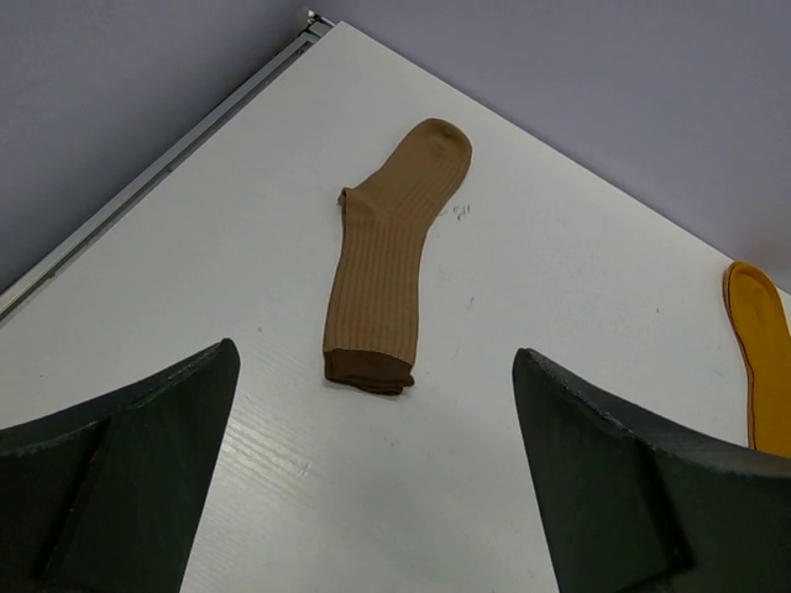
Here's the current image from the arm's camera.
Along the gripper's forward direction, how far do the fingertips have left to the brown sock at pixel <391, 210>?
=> 28.2 cm
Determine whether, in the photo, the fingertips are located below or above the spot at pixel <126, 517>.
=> above
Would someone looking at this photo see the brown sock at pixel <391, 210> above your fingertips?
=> yes
